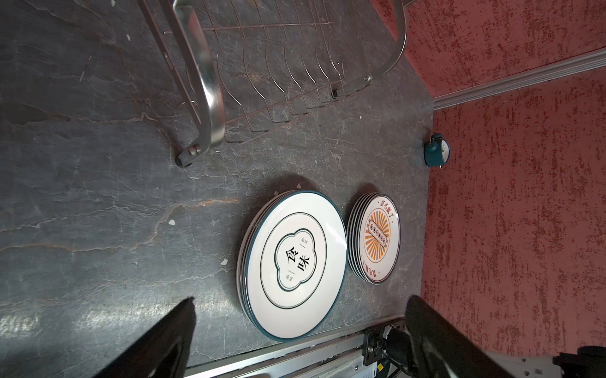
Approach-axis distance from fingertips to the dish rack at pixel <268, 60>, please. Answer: About 31.2 cm.
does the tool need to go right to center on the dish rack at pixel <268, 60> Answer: No.
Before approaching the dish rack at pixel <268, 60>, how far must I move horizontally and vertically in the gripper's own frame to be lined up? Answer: Left 4.5 cm, up 10.4 cm.
